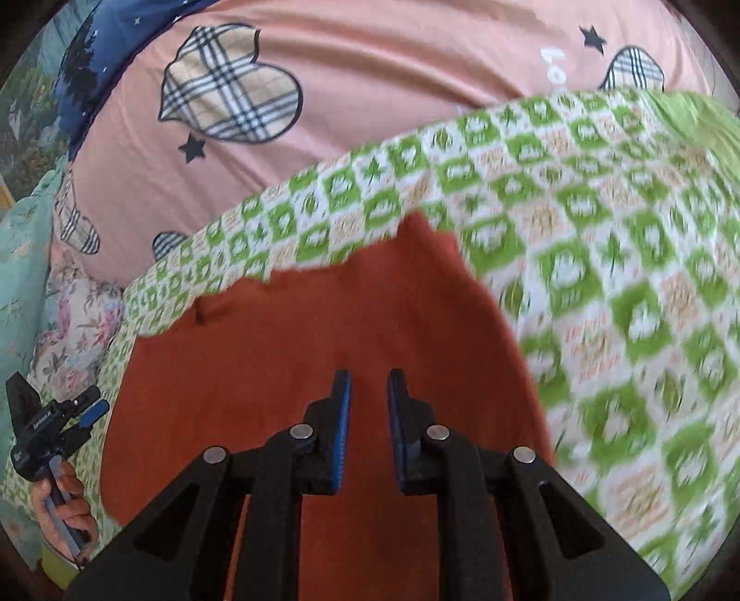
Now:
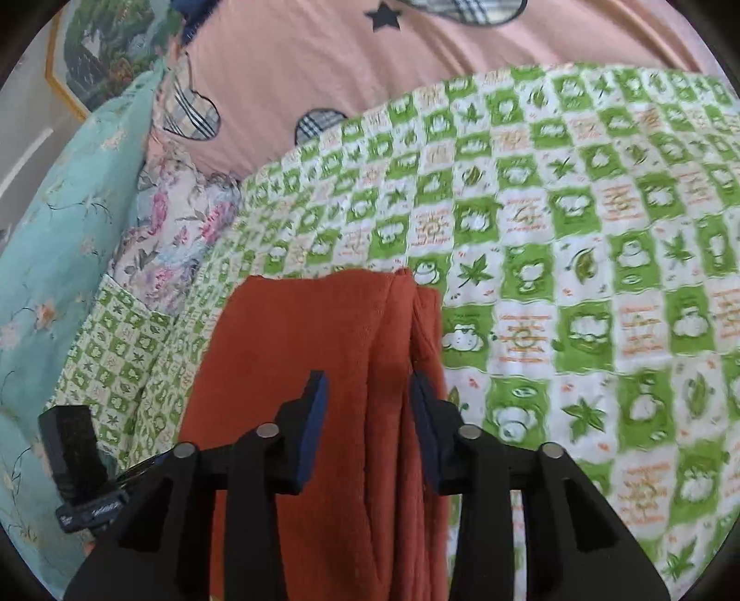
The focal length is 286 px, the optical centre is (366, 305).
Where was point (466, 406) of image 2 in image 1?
hidden
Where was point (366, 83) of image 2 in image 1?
[192, 208]
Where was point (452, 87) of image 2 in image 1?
[246, 208]
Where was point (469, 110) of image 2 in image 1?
[258, 229]
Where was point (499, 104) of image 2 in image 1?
[279, 219]
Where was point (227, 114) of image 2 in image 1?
[103, 233]
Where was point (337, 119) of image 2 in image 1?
[179, 239]
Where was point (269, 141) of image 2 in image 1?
[137, 257]
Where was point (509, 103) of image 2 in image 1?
[286, 216]
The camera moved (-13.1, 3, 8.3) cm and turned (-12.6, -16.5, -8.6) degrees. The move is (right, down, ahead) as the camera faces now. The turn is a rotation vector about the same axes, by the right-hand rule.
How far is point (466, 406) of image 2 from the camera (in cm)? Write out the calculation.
In image 1: hidden, so can't triangulate
Estimated depth ≈ 15.2 cm
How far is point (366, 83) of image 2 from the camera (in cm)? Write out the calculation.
In image 1: (192, 208)
Lens distortion: too large to triangulate
Estimated depth ≈ 29.7 cm
